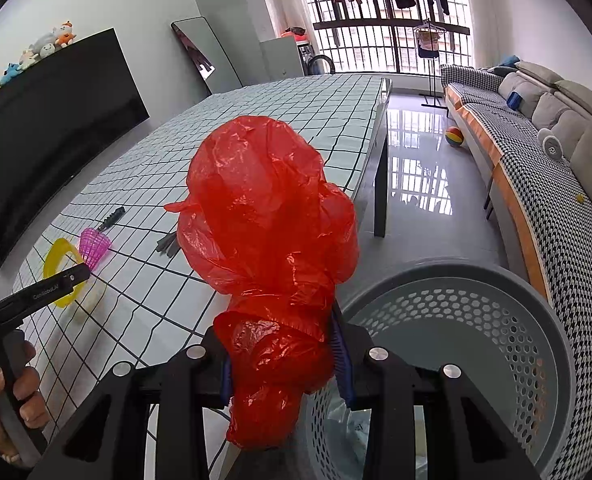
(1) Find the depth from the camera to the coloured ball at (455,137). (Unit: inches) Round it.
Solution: Approx. 64 inches
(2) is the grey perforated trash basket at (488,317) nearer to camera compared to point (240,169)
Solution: No
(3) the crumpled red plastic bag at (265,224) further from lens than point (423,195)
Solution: No
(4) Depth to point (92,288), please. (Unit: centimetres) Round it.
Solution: Approx. 24 centimetres
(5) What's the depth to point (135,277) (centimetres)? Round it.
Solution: Approx. 24 centimetres
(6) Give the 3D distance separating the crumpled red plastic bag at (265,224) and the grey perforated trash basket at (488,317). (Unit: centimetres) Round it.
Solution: Approx. 26 centimetres
